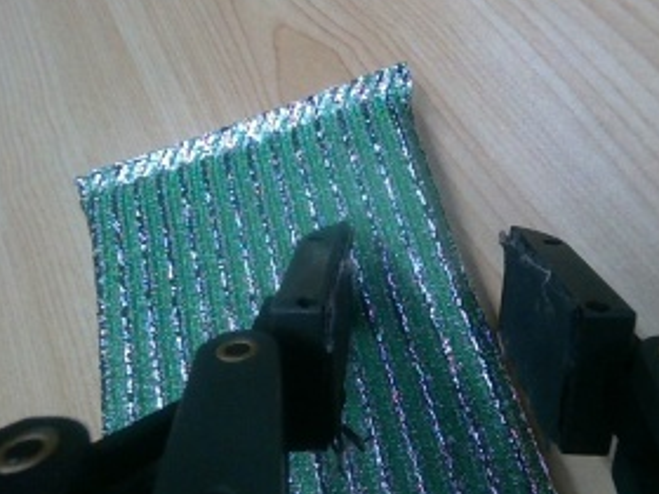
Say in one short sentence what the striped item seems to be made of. It seems to be made of woven fabric with shiny metallic-looking threads.
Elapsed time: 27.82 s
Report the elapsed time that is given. 27.82 s
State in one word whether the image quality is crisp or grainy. Grainy
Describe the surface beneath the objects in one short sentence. It is a light surface with a wood-grain pattern.
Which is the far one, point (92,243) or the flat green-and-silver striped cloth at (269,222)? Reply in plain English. Out of point (92,243) and the flat green-and-silver striped cloth at (269,222), the one further from the camera is point (92,243).
